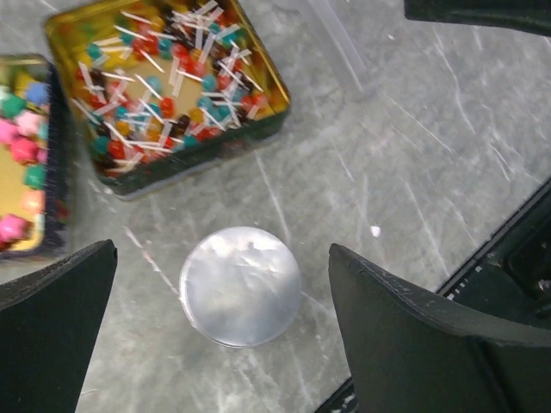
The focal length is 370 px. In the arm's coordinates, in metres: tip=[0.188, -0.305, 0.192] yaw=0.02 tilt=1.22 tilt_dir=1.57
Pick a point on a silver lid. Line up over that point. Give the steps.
Silver lid: pixel (240, 271)
Where the gripper would land: (216, 287)
Gap right in the picture ≈ 0.016 m
Gap up in the picture ≈ 0.011 m
Picture right, in the arm's axes = (cos(yaw), sin(yaw)) = (cos(0.02), sin(0.02)) = (1.000, 0.020)
Picture up, in the arm's axes = (-sin(yaw), cos(yaw)) = (-0.020, 1.000)
Move = gap right × picture right + gap up × picture up = 0.016 × (1.000, 0.020) + 0.011 × (-0.020, 1.000) = (0.016, 0.011) m
Goal = tip + move = (0.188, -0.305) + (0.016, 0.011) = (0.204, -0.294) m
Length of the move = √(0.016² + 0.011²) = 0.019 m
Lined up already (within 0.02 m)? 0.019 < 0.02, so yes
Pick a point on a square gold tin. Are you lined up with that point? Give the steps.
Square gold tin: pixel (83, 25)
Where the gripper would land: (216, 287)
Gap right in the picture ≈ -0.132 m
Gap up in the picture ≈ 0.243 m
Picture right, in the arm's axes = (cos(yaw), sin(yaw)) = (cos(0.02), sin(0.02)) = (1.000, 0.020)
Picture up, in the arm's axes = (-sin(yaw), cos(yaw)) = (-0.020, 1.000)
Move = gap right × picture right + gap up × picture up = -0.132 × (1.000, 0.020) + 0.243 × (-0.020, 1.000) = (-0.137, 0.240) m
Goal = tip + move = (0.188, -0.305) + (-0.137, 0.240) = (0.051, -0.065) m
Length of the move = √((-0.137)² + 0.240²) = 0.276 m
Lined up (within 0.02 m)? 0.276 ≥ 0.02, so no
